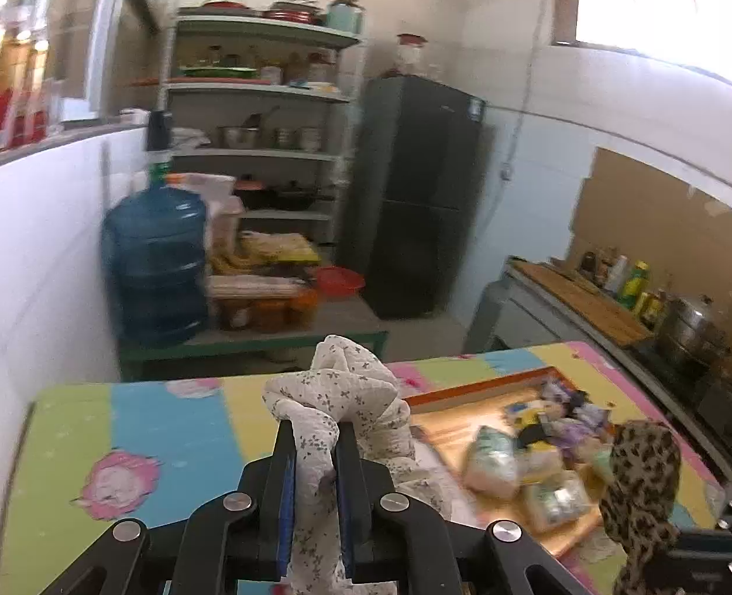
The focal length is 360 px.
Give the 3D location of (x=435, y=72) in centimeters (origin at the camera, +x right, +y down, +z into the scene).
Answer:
(53.9, -161.9, 220.8)

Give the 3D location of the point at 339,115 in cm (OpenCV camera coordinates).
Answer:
(-12.4, -106.6, 192.7)

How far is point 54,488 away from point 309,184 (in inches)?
85.32

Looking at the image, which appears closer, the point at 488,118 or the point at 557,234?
the point at 557,234

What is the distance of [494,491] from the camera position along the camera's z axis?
0.295 metres

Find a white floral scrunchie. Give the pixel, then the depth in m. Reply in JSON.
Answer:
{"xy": [343, 399], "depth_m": 0.115}

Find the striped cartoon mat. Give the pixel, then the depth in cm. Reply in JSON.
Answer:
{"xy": [163, 405], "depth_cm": 32.6}

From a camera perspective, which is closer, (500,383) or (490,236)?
(500,383)

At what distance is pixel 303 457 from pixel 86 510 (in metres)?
0.267

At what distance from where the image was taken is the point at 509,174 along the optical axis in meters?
1.998

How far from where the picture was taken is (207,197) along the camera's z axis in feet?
3.773

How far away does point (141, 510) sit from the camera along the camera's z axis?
0.706 ft

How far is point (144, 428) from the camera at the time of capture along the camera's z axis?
0.958 feet

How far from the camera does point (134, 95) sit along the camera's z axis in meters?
1.348

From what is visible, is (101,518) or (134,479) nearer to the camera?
(101,518)

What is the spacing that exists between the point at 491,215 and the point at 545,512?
2.119 metres

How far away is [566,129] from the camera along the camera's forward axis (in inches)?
62.61

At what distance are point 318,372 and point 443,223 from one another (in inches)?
85.97

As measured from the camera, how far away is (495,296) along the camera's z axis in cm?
171.1
